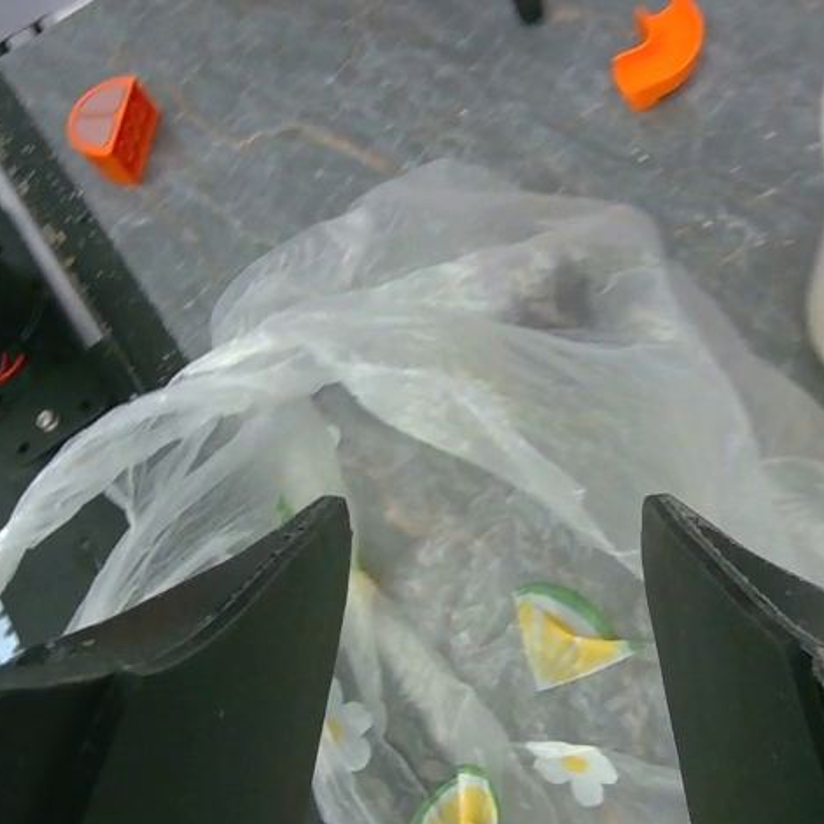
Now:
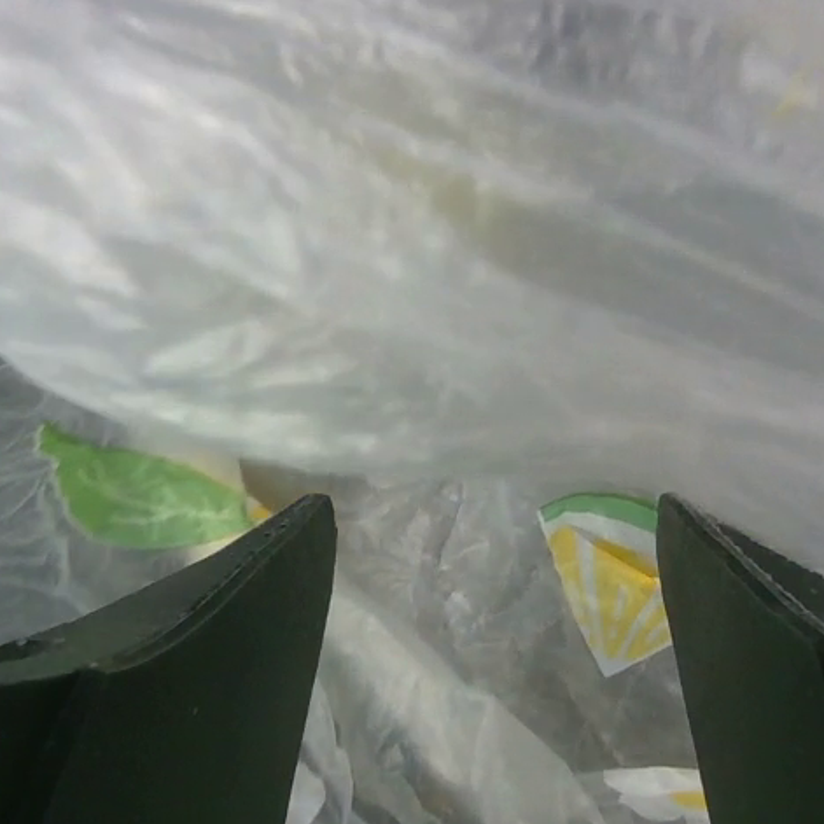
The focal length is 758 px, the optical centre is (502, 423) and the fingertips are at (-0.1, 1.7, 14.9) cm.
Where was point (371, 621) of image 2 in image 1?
[411, 637]
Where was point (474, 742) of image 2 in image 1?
[457, 714]
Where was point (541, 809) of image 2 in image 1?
[489, 763]
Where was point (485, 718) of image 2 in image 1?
[465, 699]
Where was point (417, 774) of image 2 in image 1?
[422, 731]
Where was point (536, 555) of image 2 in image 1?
[509, 615]
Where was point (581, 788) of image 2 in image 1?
[513, 749]
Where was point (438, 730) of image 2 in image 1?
[437, 705]
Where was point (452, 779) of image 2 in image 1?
[441, 740]
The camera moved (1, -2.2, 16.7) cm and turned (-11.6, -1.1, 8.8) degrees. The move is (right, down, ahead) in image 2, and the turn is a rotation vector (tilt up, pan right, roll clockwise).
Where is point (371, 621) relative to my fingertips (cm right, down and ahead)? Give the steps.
Match in image 1: (411, 637)
Lens distortion: small
With the camera's turn undone = (411, 637) rotated by (11.6, 1.1, -8.8) degrees = (450, 488)
Disparity in y = 488 - 621 = -133 px
Pixels from centre = 488 - 423 = 65 px
Depth = (focal length · move down - pixels from centre · move ahead) / disparity = (758 · (-2.2) - 65 · 16.7) / (-133) = (-1667.6 - 1085.5) / (-133) = -2753.1 / (-133) = 20.7 cm
Right of the camera = (x - centre x) · depth / focal length = (371 - 502) · 20.7 / 758 = -3.6 cm
Down from the camera = (y - centre y) · depth / focal length = (621 - 423) · 20.7 / 758 = 5.4 cm
From the fingertips = (right, down, depth) - fingertips = (-3.6, 5.4, 20.7) - (-0.1, 1.7, 14.9) = (-3.5, 3.7, 5.8) cm
Between the fingers? no
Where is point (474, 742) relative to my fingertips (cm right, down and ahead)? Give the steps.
Match in image 1: (457, 714)
Lens distortion: small
With the camera's turn undone = (457, 714) rotated by (11.6, 1.1, -8.8) degrees = (505, 551)
Disparity in y = 551 - 742 = -191 px
Pixels from centre = 551 - 423 = 128 px
Depth = (focal length · move down - pixels from centre · move ahead) / disparity = (758 · (-2.2) - 128 · 16.7) / (-191) = (-1667.6 - 2137.6) / (-191) = -3805.2 / (-191) = 19.9 cm
Right of the camera = (x - centre x) · depth / focal length = (474 - 502) · 19.9 / 758 = -0.7 cm
Down from the camera = (y - centre y) · depth / focal length = (742 - 423) · 19.9 / 758 = 8.4 cm
From the fingertips = (right, down, depth) - fingertips = (-0.7, 8.4, 19.9) - (-0.1, 1.7, 14.9) = (-0.6, 6.7, 5.0) cm
Between the fingers? no
